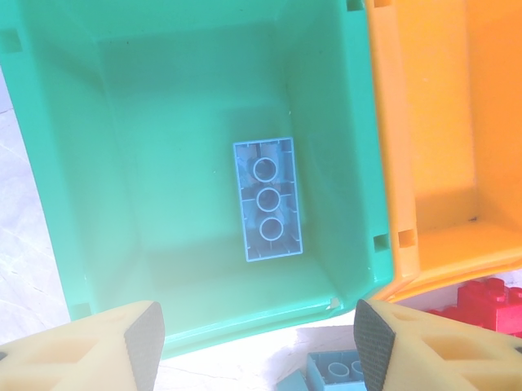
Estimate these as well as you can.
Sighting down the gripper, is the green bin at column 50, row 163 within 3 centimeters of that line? no
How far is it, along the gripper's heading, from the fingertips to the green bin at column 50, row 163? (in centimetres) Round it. approximately 3 centimeters
